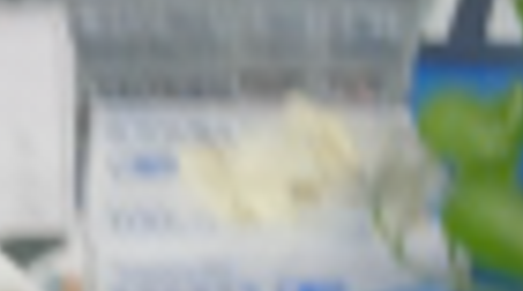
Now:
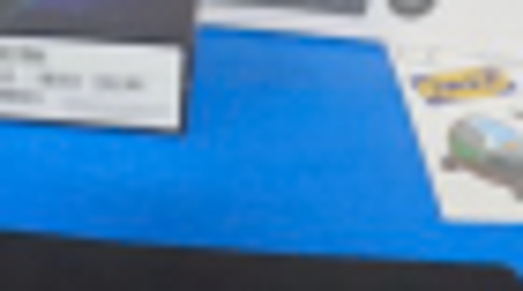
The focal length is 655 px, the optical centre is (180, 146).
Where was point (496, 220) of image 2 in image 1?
out of view
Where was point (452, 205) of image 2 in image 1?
out of view
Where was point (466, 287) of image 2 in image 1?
out of view
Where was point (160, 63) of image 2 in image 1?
out of view
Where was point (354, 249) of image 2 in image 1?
out of view
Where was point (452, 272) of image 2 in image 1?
out of view
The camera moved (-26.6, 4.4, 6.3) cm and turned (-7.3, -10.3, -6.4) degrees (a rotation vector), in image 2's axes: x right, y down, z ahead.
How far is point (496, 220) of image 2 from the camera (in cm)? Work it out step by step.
Same point in image 1: out of view, so can't triangulate
Depth by eye ≈ 27.0 cm
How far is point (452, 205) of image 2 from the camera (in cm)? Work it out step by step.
Same point in image 1: out of view, so can't triangulate
Depth by eye ≈ 27.5 cm
